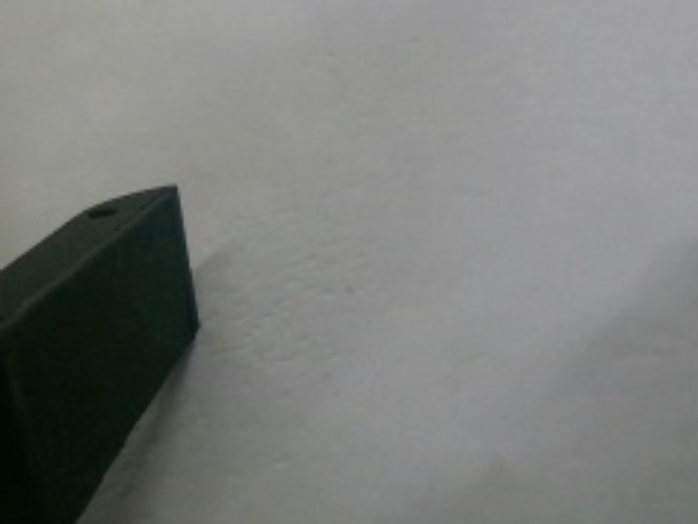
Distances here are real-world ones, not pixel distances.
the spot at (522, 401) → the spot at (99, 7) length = 0.11 metres
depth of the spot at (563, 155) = 0.11 metres
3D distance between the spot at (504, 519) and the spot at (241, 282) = 0.05 metres
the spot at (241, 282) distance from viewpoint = 0.10 metres
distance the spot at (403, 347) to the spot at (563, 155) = 0.04 metres
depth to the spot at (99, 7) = 0.13 metres
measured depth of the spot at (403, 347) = 0.10 metres
